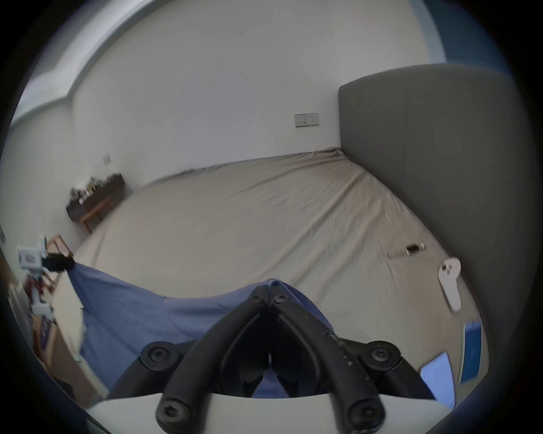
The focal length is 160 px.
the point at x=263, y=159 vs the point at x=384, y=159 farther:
point at x=263, y=159
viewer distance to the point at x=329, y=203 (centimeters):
54.4
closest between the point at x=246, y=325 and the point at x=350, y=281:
point at x=246, y=325
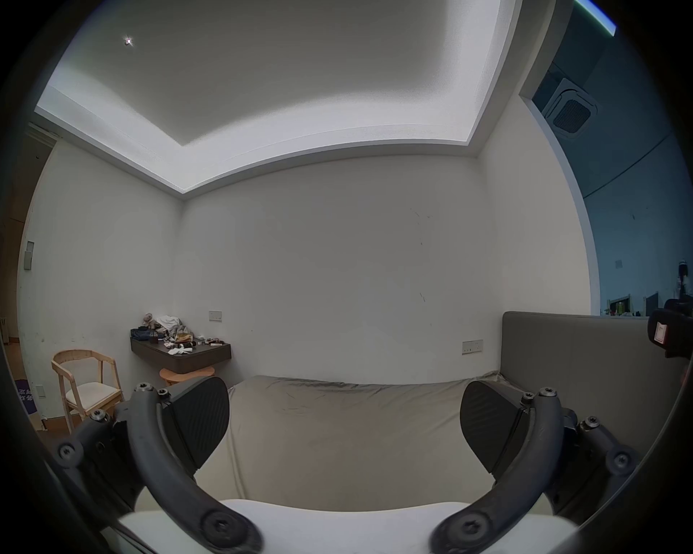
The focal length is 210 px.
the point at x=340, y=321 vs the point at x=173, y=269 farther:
point at x=173, y=269
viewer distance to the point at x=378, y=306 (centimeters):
144.5
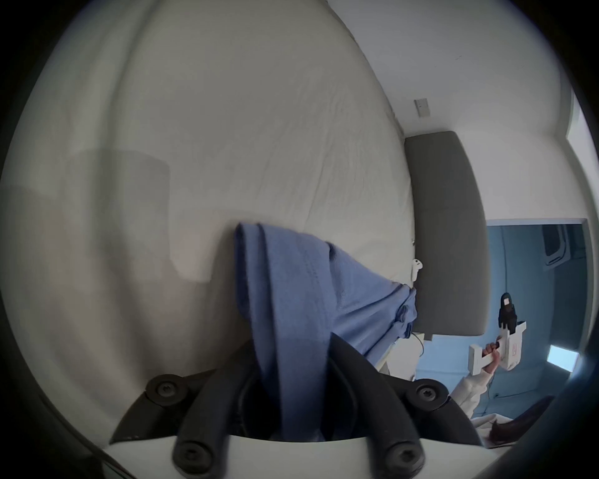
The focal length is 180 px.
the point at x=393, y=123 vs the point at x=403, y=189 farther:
point at x=393, y=123
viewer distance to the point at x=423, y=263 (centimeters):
87.0
